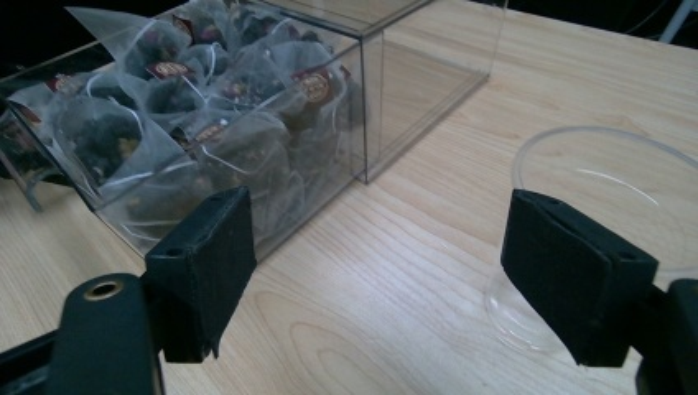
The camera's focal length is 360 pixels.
Estimate the camera's range to the box seen at (272, 124). Measure in centimeters. 17.6cm
Estimate the camera's range to the spot at pixel (311, 94). Measure in centimeters. 19.0cm
Estimate the camera's range to the spot at pixel (53, 287). Measure in centimeters. 22.1cm
